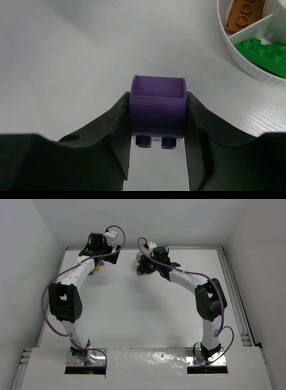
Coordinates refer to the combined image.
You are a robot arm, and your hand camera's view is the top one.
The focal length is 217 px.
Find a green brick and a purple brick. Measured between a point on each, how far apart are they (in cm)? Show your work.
Green brick: at (279, 59), depth ≈ 18.9 cm
Purple brick: at (159, 101), depth ≈ 12.2 cm
Difference in the image plane ≈ 10.8 cm
Depth difference = 18.9 - 12.2 = 6.7 cm
Total distance = √(difference in the image plane² + depth difference²) = √(10.8² + 6.7²) = 12.7 cm
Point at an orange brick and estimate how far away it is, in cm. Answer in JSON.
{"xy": [248, 5], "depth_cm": 24.3}
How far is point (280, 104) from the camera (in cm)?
24.9
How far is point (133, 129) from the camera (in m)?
0.13
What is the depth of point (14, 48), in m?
0.41
